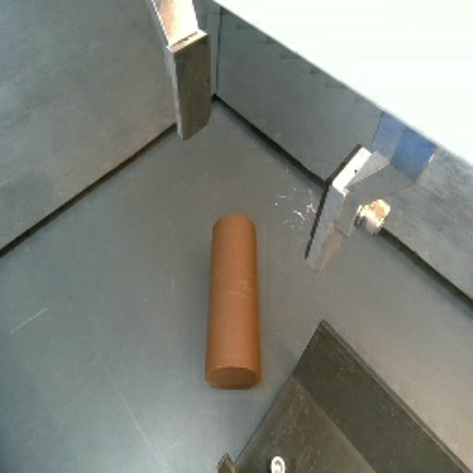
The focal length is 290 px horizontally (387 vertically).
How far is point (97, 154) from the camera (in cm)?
31.4
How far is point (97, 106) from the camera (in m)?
0.311
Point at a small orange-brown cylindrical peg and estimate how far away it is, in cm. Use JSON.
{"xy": [233, 303], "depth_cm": 21.2}
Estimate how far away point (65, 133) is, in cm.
29.7
